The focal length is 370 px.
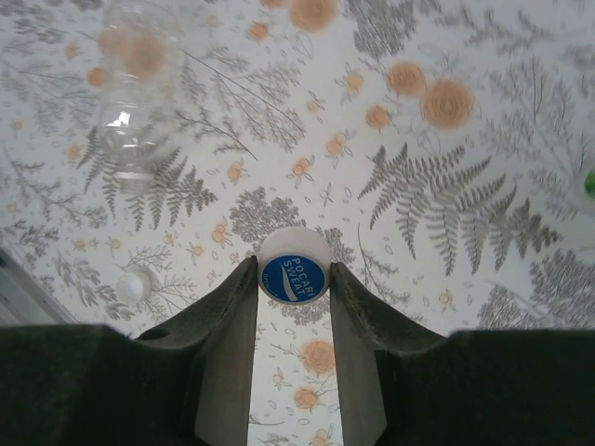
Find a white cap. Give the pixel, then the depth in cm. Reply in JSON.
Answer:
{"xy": [295, 268], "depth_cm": 14.0}

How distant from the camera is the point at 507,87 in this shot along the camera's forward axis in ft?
0.958

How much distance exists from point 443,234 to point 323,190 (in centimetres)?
10.7

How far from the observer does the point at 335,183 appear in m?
0.318

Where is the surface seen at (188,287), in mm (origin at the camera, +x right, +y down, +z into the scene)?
(-105, 62, 344)

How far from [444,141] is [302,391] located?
9.64 inches

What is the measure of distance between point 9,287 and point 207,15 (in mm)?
353

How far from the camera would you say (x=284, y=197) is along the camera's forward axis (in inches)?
12.88

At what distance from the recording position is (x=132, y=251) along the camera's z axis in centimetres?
35.8

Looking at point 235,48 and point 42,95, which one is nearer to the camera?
point 235,48

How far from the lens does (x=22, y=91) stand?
393mm

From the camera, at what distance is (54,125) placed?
38.2 centimetres

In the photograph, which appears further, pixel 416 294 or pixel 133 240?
pixel 133 240

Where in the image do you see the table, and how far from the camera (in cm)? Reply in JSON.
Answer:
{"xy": [446, 214], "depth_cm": 29.8}

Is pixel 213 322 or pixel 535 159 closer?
pixel 213 322

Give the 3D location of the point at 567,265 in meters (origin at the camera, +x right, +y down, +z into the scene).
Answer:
(0.206, 0.034, 0.279)

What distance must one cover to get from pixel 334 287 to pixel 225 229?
0.241 metres

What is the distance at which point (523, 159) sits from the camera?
0.288 meters

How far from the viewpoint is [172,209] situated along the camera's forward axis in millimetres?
350
